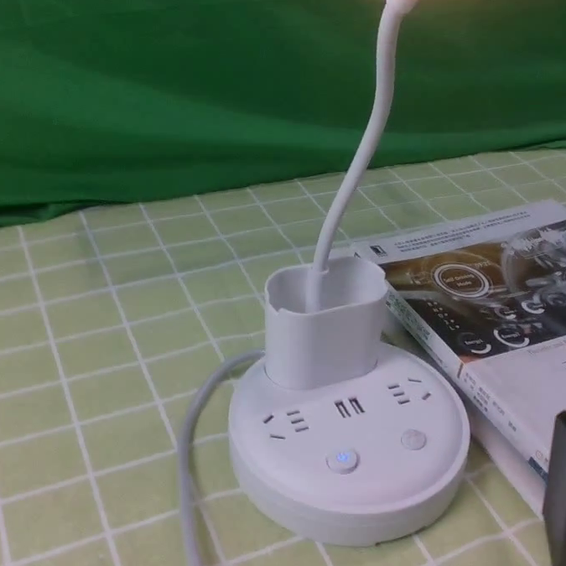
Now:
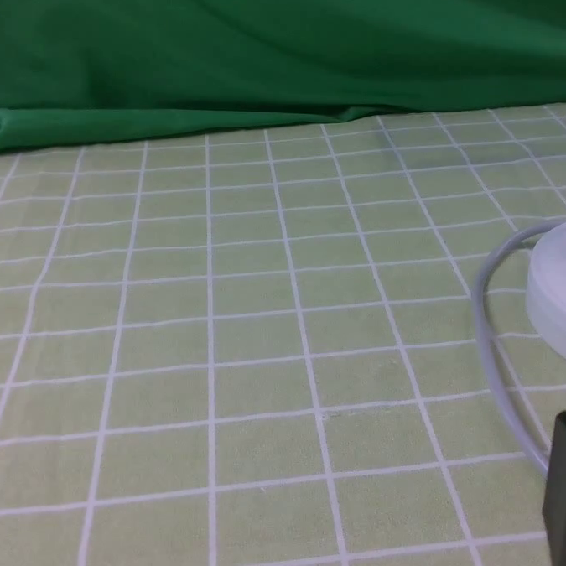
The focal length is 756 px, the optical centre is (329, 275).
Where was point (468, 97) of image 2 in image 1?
[173, 186]
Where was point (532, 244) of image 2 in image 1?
[236, 372]
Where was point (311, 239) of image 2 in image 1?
[9, 397]
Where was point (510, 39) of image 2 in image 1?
[207, 131]
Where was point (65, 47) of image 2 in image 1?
out of view
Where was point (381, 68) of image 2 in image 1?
[77, 166]
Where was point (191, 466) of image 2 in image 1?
out of view
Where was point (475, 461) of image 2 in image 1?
out of view
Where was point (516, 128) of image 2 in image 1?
[223, 219]
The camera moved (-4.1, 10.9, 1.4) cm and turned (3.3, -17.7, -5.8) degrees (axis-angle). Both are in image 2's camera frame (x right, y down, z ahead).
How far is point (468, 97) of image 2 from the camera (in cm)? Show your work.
Same point in image 1: (173, 186)
Lens distortion: small
Without the rotation = (173, 186) rotated by (-3.3, 17.7, 5.8) degrees = (416, 228)
Disparity in y = 228 - 97 = 131 px
Pixels from centre = 228 - 275 = -47 px
Depth = (focal length * move down - pixels from centre * move ahead) / disparity = (756 * 10.9 - (-47) * 1.4) / 131 = (8240.4 - (-65.8)) / 131 = 8306.2 / 131 = 63.4 cm
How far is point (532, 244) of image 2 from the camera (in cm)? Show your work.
Same point in image 1: (236, 372)
Lens distortion: small
Without the rotation = (236, 372) rotated by (-3.3, 17.7, 5.8) degrees = (460, 420)
Disparity in y = 420 - 244 = 176 px
Pixels from centre = 420 - 275 = 145 px
Depth = (focal length * move down - pixels from centre * move ahead) / disparity = (756 * 10.9 - 145 * 1.4) / 176 = (8240.4 - 203) / 176 = 8037.4 / 176 = 45.7 cm
